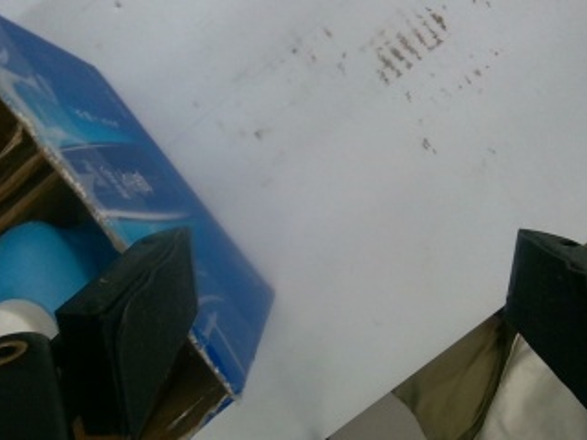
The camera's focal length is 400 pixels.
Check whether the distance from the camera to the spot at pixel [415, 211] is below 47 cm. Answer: Yes
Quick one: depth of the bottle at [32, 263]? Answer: About 18.8 cm
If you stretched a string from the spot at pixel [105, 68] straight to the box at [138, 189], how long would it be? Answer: About 16.1 cm
